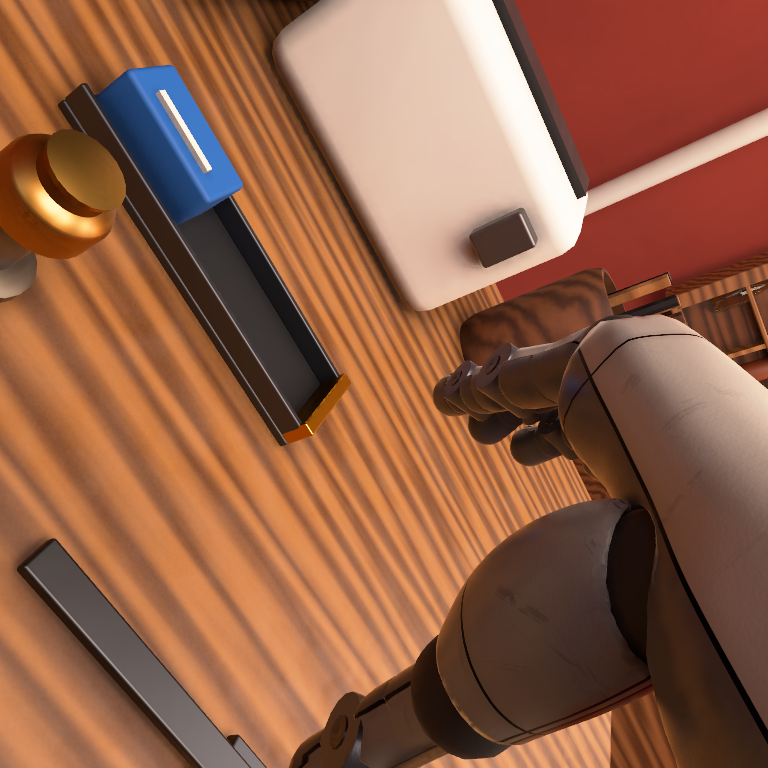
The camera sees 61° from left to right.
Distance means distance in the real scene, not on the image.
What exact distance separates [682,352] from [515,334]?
739 mm

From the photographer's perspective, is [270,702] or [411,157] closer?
[270,702]

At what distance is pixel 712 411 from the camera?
0.321 feet

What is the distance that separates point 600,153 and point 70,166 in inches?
81.80

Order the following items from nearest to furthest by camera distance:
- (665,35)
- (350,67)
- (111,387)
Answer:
(111,387) < (350,67) < (665,35)

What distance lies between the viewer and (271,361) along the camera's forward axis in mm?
519

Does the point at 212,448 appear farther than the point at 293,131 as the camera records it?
No

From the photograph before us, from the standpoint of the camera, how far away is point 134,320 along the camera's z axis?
425 millimetres

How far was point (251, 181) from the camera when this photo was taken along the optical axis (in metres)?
0.59

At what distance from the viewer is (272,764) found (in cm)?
40.7

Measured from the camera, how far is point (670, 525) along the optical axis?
0.09 m

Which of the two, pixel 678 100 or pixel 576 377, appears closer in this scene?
pixel 576 377

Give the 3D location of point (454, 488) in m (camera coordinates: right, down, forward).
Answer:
(0.080, 0.119, 0.740)

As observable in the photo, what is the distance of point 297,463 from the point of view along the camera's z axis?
0.52 meters

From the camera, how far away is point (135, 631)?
1.172ft

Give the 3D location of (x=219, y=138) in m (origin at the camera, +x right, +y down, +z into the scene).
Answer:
(-0.144, -0.214, 0.568)

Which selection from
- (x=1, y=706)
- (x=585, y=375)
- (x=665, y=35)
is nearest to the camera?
(x=585, y=375)

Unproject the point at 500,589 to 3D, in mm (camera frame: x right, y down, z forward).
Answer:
(18, 32, 102)

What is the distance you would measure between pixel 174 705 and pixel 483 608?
1.017ft

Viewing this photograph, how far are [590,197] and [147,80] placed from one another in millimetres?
1854

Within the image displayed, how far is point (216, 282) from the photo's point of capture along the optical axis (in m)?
0.49

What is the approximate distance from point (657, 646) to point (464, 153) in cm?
63.2

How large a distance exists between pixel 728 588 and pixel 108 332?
0.40 metres
